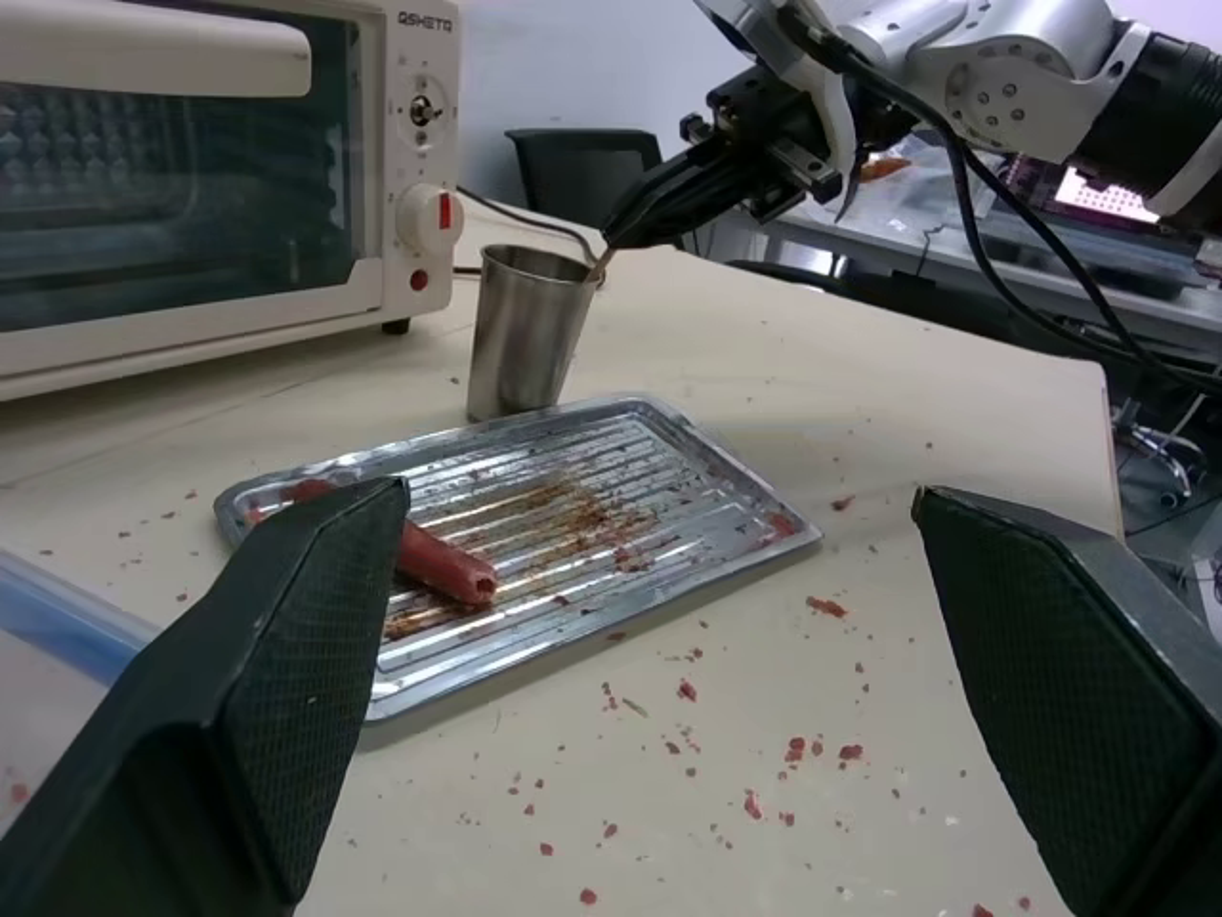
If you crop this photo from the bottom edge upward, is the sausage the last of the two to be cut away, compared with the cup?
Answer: no
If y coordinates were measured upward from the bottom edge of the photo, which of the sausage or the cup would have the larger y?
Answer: the cup
